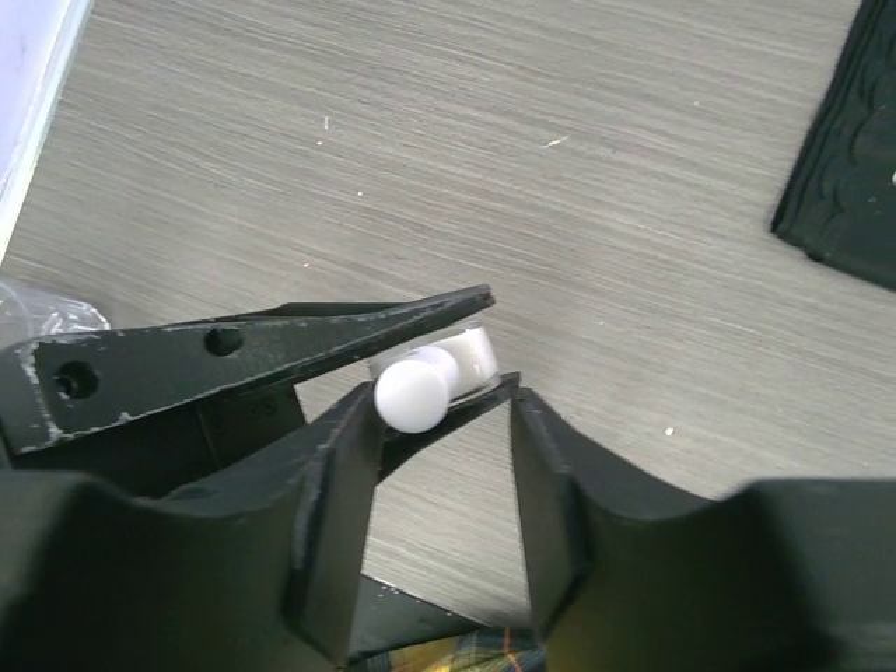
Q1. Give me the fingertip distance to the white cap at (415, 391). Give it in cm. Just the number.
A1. 3.1

